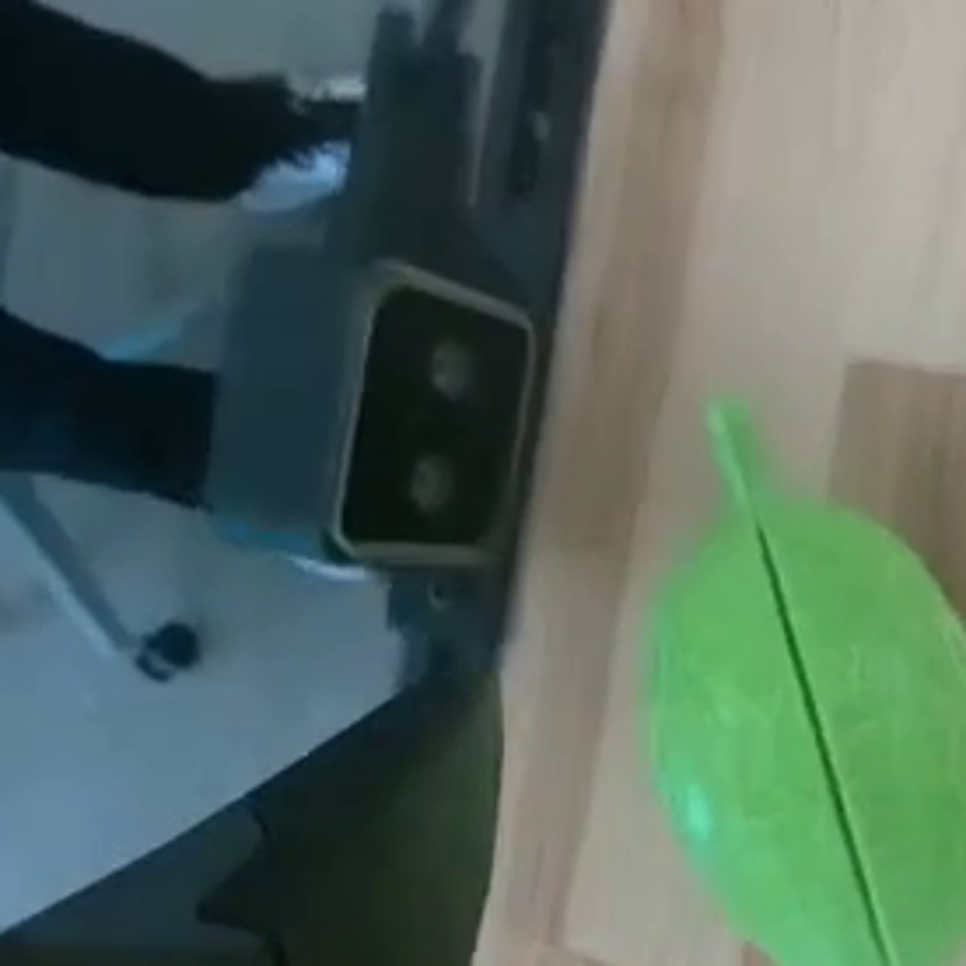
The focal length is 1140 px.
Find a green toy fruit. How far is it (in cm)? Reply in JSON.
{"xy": [827, 764], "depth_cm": 14.2}
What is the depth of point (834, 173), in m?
0.189
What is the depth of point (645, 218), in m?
0.202
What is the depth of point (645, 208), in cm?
20.2
